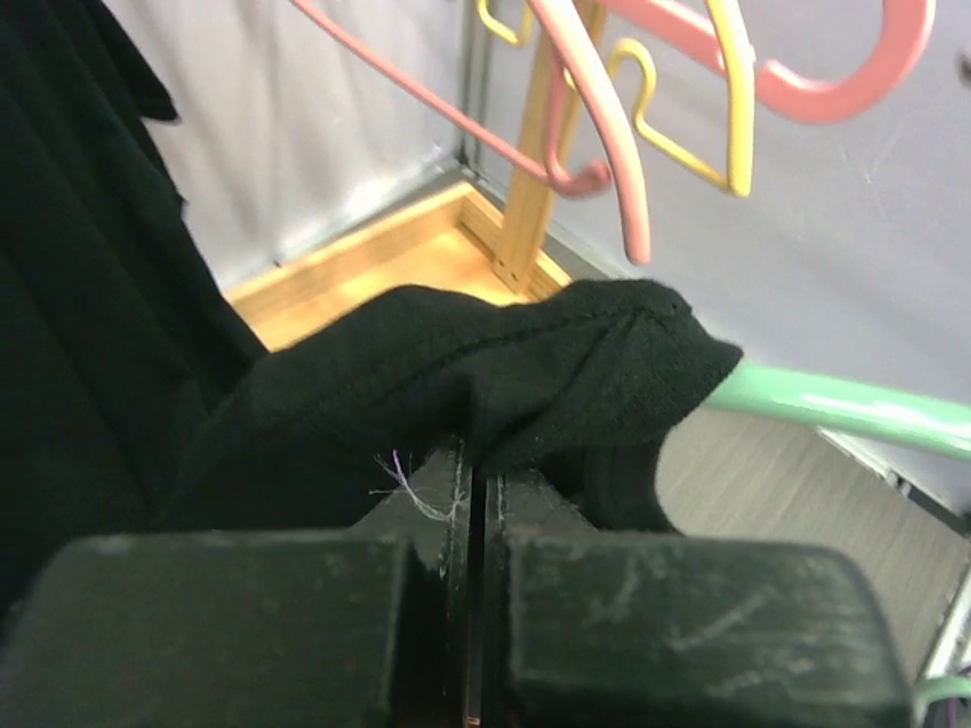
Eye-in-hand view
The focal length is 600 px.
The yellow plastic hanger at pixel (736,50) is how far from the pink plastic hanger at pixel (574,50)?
7.4 cm

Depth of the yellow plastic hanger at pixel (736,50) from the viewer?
20.5 cm

